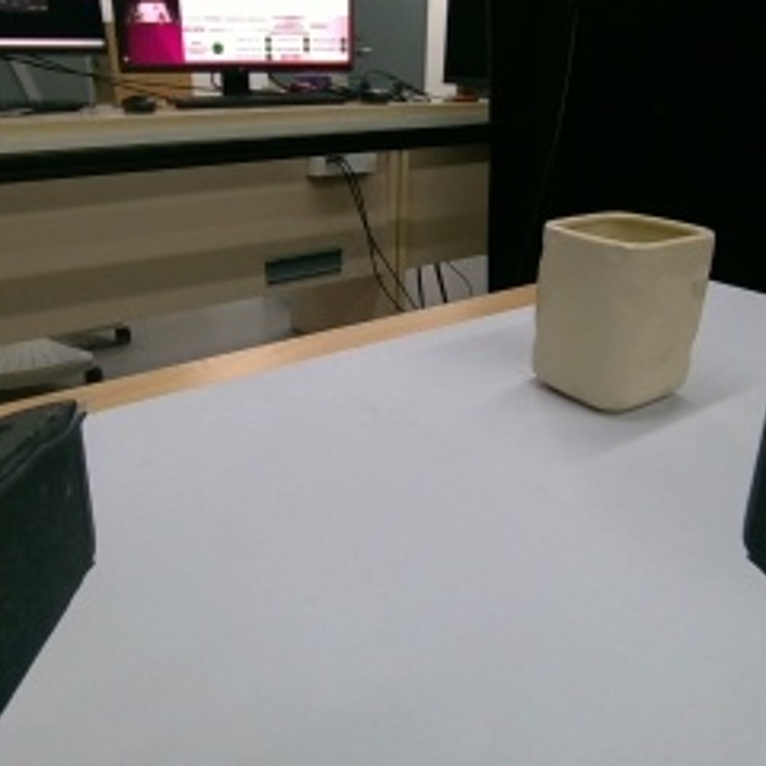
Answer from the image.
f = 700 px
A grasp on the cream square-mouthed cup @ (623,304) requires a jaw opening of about 9.8 centimeters.
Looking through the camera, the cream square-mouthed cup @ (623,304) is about 40.0 centimeters away.
